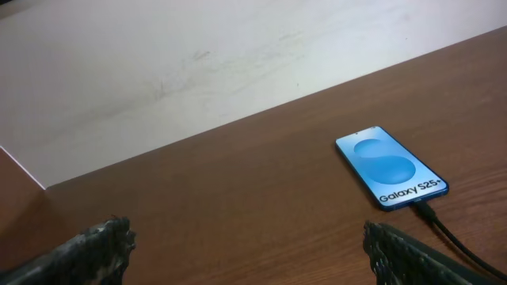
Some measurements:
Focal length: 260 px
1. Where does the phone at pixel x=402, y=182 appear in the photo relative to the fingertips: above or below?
Above.
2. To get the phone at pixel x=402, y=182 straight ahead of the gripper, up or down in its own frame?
Down.
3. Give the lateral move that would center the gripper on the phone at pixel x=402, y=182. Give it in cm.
17.5 cm right.
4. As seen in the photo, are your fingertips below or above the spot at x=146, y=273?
Above.
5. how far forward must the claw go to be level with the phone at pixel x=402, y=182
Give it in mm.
180 mm.
